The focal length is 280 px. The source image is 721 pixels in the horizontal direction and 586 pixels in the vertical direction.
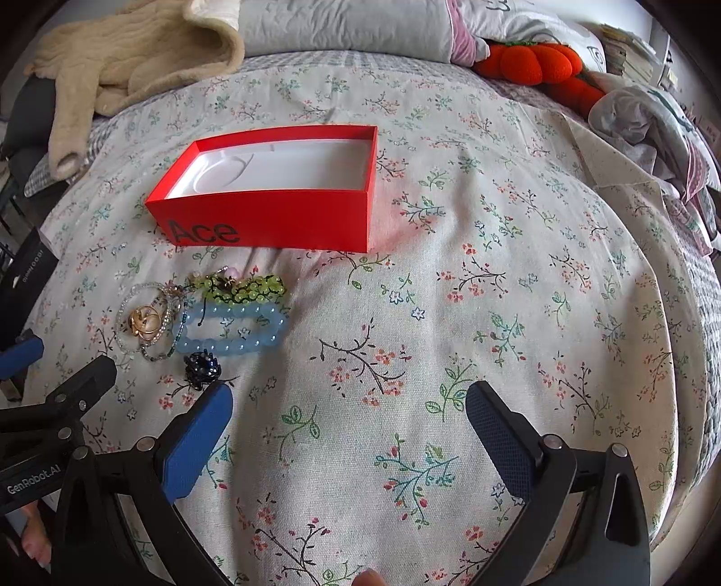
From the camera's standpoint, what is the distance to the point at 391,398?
14.6 cm

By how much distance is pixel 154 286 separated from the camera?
0.628 ft

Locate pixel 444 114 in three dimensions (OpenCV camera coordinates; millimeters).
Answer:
(145, -301, 345)

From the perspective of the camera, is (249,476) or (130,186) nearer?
(249,476)

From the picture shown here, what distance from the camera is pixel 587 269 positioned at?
0.657 ft

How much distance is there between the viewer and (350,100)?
0.355 meters

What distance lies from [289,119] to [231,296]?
324 millimetres

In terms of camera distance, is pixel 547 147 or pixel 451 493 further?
pixel 547 147

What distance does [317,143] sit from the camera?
0.668 ft

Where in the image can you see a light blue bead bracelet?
(230,326)

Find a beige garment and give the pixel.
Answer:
(131,59)

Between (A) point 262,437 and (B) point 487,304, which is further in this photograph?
(B) point 487,304

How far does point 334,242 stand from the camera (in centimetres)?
19.5

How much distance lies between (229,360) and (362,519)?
12.6 centimetres

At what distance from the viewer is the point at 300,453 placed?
127mm

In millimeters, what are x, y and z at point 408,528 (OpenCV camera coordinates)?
(30, 120, 111)

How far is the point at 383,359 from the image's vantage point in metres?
0.159

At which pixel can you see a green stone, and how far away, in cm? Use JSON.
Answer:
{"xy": [268, 288], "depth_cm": 18.8}

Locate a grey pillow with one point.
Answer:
(342, 27)

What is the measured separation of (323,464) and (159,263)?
213 mm

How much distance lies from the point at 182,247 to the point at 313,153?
0.470 ft

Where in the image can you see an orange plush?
[536,62]
